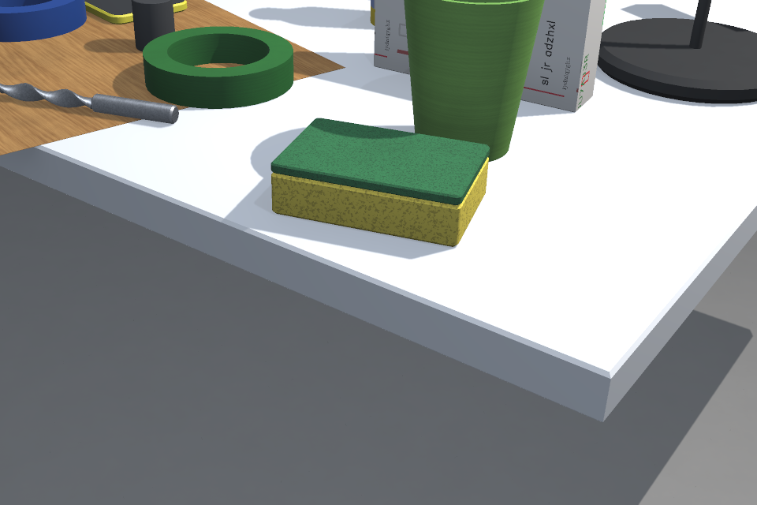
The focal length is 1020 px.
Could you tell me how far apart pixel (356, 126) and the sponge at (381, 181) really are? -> 0.075m
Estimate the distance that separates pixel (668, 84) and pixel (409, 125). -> 0.204m
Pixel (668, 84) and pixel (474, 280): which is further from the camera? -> Pixel (668, 84)
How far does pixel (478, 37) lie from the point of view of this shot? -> 0.606m
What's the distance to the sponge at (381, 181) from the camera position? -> 0.563m
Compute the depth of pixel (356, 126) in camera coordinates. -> 0.626m
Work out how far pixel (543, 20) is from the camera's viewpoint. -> 0.721m
